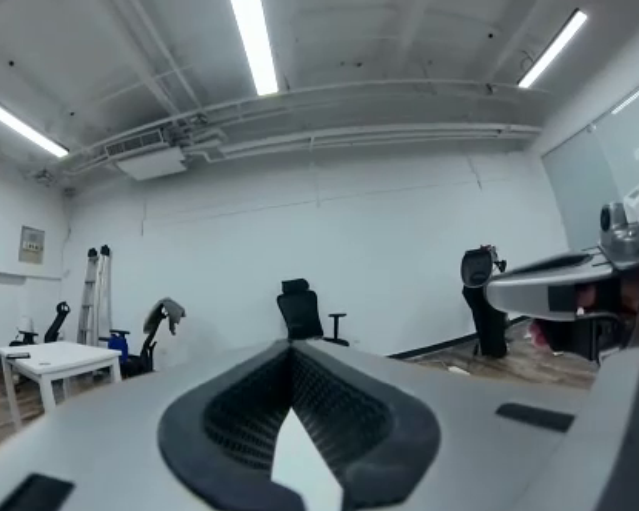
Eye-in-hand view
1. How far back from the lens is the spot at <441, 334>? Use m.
Approx. 2.90 m.
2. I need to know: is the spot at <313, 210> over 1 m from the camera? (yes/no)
Yes.
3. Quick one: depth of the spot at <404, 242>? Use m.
Approx. 3.02 m.
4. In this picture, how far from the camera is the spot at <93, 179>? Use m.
Approx. 2.84 m.
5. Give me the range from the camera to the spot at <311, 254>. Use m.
Approx. 2.96 m.
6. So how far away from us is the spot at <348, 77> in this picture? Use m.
Approx. 2.72 m.
